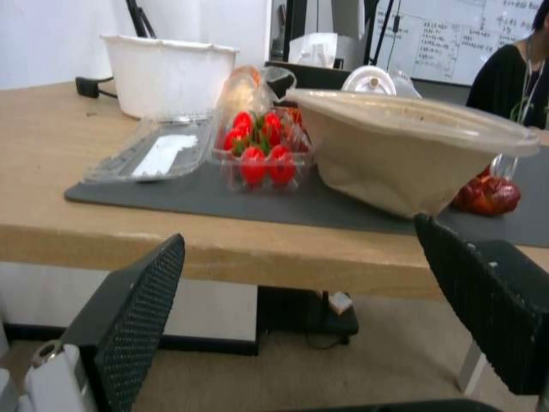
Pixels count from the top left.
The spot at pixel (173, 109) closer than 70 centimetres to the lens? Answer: yes
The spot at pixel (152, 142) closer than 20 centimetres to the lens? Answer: no
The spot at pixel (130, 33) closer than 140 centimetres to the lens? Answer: yes
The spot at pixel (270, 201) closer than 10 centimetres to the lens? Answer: no
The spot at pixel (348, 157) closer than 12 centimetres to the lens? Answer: no
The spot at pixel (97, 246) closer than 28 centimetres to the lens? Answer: yes
